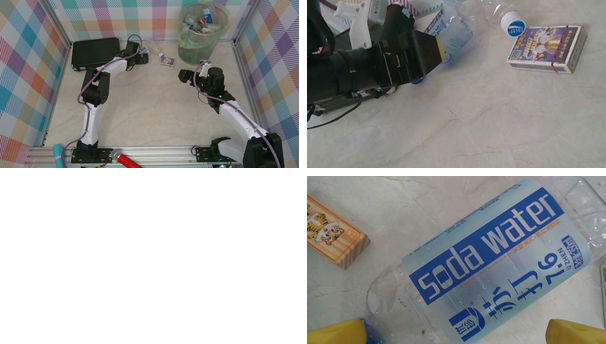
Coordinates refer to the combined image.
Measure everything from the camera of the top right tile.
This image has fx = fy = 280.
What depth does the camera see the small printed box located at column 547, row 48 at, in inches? Approximately 13.5 in
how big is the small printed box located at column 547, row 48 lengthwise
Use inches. Approximately 3.5 in
